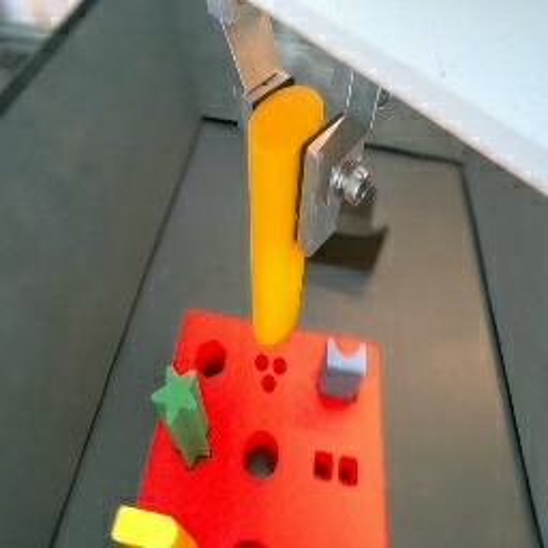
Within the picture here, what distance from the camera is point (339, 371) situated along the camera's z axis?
0.326 m

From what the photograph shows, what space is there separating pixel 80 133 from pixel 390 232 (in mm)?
466

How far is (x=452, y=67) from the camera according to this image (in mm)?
69

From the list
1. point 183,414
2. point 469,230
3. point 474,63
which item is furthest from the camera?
point 469,230

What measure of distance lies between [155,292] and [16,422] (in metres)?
0.194

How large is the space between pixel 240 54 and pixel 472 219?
1.863 feet

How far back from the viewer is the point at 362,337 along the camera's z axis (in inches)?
17.84

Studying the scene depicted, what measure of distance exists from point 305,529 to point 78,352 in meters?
0.288

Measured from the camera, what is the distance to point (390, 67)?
0.077 m

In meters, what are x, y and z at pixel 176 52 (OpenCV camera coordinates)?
(-0.169, -0.312, 0.618)

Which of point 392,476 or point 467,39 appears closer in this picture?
point 467,39

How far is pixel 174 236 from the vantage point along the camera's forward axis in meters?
0.520

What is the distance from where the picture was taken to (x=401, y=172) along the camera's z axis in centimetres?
60.7

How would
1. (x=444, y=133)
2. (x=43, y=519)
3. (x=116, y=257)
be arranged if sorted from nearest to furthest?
(x=43, y=519), (x=116, y=257), (x=444, y=133)

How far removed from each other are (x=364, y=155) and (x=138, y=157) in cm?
39.8

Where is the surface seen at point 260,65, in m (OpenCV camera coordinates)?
(-0.003, -0.058, 0.122)

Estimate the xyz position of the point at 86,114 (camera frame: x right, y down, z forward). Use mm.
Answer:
(-246, -165, 452)

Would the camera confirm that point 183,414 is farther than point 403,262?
No

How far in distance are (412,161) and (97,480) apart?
0.617 metres

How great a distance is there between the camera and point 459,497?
36.7cm

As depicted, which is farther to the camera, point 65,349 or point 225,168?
point 225,168

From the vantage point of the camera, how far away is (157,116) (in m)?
0.553

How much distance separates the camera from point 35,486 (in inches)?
12.93
